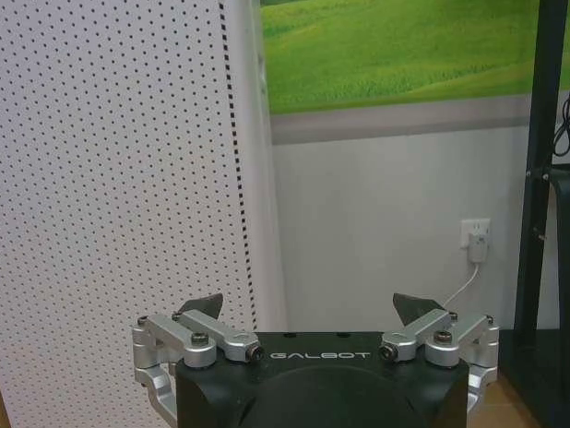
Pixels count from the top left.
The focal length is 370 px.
Measured from the camera, the surface at [457, 282] is 43 inches away.
Taking depth into account, the surface at [84, 411] and the surface at [392, 76] are 41 inches apart.
Between the surface at [255, 325] and the surface at [397, 189], the greater distance from the camera belongs to the surface at [397, 189].
The scene depth at the surface at [89, 414] is 28 inches.
When the surface at [133, 290] and the surface at [392, 76] are compared by distance to the camera, the closer is the surface at [133, 290].
The actual distance between the surface at [133, 290] and the surface at [255, 325] is close to 9 inches.
The depth of the surface at [84, 411] is 28 inches.
